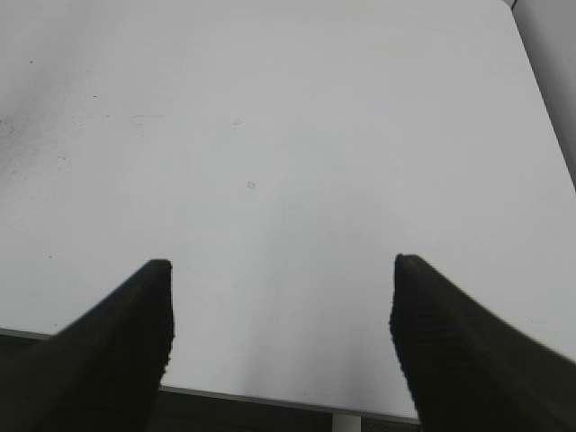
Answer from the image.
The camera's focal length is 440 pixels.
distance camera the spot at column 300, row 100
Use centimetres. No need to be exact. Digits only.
50

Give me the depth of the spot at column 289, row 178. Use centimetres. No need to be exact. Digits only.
43

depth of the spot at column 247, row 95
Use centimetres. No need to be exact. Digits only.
50

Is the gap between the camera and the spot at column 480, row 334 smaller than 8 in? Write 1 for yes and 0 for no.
1

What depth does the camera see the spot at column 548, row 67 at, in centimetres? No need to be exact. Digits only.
58

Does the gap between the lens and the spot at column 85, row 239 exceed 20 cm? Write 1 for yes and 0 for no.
1

